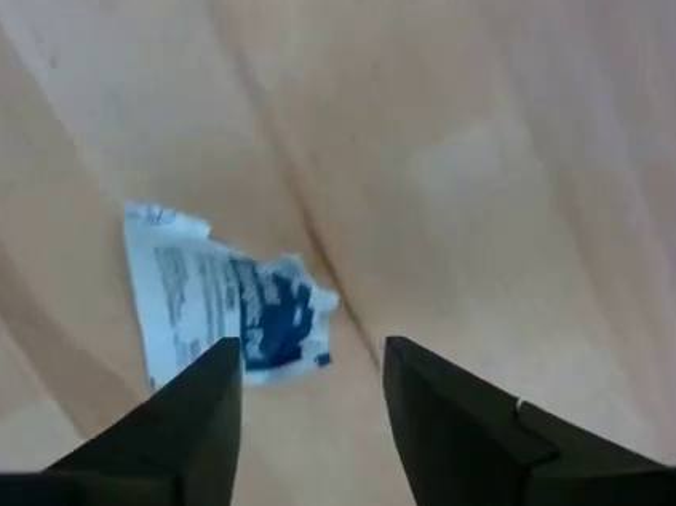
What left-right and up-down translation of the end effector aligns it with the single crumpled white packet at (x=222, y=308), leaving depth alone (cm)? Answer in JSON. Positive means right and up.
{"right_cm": -2.3, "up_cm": 0.4}
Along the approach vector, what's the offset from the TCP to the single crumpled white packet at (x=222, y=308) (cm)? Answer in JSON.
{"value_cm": 1.8}
